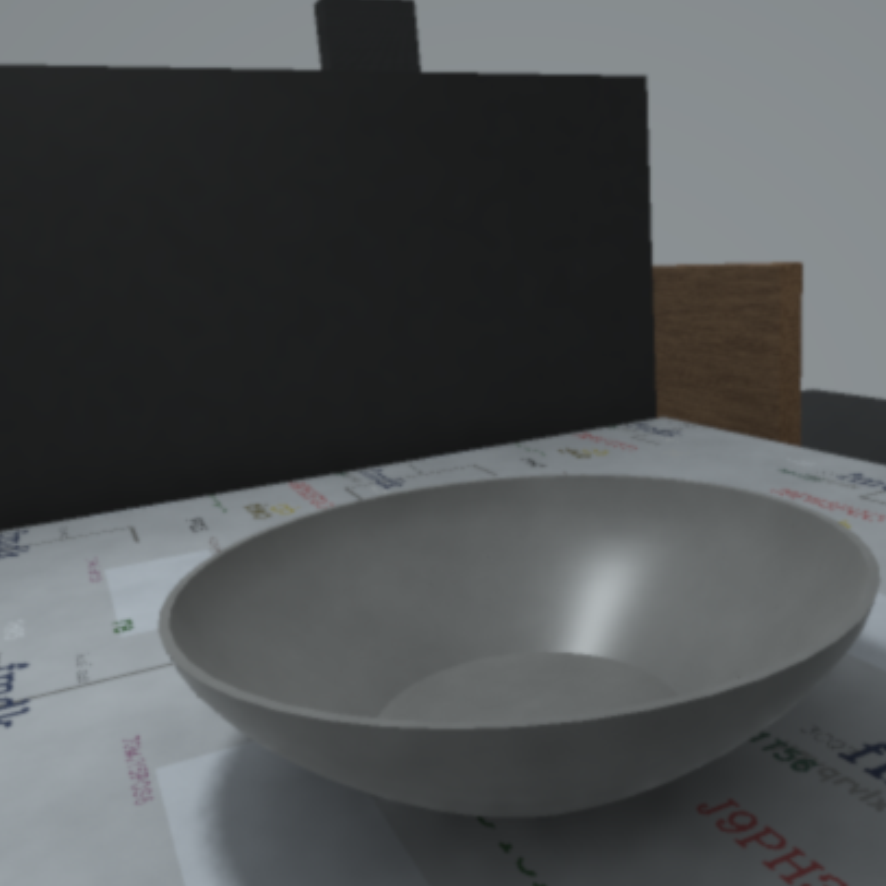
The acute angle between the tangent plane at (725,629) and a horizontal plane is 41 degrees.
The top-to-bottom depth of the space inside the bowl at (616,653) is 7 centimetres.
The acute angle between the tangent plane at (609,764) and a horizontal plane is 55 degrees.
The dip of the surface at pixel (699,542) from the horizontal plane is 52 degrees.
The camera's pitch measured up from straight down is 79 degrees.
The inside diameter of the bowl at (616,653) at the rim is 24 centimetres.
